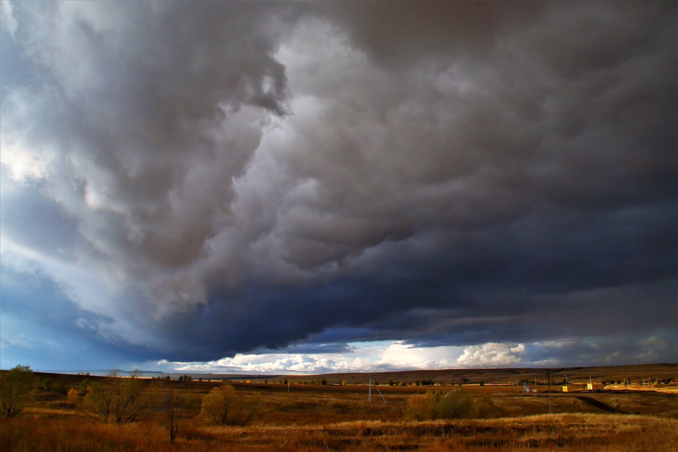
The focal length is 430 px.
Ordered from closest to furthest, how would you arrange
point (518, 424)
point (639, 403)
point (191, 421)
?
point (518, 424), point (191, 421), point (639, 403)

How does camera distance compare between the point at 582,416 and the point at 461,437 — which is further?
the point at 582,416

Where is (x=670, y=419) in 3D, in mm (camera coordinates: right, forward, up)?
(39054, 50719, -22806)

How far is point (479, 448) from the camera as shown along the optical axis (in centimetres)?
2481

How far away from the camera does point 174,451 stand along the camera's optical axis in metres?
15.3

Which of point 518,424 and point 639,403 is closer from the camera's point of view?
point 518,424

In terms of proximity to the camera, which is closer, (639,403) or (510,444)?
(510,444)

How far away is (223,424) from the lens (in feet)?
162

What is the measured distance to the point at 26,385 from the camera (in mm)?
46094

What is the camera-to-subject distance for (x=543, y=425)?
40.7 meters

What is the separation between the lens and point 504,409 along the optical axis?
237ft

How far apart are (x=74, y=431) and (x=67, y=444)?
3651mm

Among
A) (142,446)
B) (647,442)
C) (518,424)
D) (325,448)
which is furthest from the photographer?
(518,424)

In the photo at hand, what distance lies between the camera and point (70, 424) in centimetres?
1911

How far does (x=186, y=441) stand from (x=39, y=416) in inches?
1316

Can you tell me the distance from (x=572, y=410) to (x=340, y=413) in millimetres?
39171

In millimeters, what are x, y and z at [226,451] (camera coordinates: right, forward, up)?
(-4318, 16484, -8624)

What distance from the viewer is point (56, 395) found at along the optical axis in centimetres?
7881

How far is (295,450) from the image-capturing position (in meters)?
22.9

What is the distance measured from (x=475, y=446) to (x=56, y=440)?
24.4 metres

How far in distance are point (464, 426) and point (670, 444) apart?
630 inches

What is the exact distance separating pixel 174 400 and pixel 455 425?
25094mm

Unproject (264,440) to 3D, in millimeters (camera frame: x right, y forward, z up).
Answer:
(-5190, 30062, -15018)
